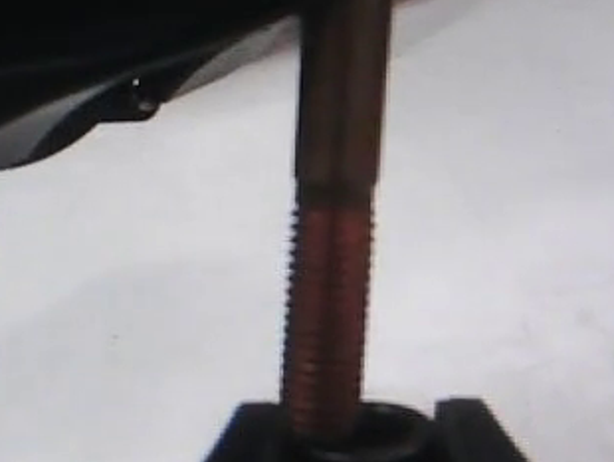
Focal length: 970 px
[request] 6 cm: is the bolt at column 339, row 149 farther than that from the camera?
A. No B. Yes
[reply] B.
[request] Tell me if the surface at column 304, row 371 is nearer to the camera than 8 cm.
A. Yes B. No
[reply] B.
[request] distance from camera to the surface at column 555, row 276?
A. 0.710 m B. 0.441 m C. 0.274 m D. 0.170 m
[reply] B.
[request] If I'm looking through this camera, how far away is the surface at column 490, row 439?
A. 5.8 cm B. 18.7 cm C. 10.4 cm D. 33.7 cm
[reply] C.
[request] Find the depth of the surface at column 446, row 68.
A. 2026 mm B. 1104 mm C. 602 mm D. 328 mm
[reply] C.
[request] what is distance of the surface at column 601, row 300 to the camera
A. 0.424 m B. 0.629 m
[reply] A.
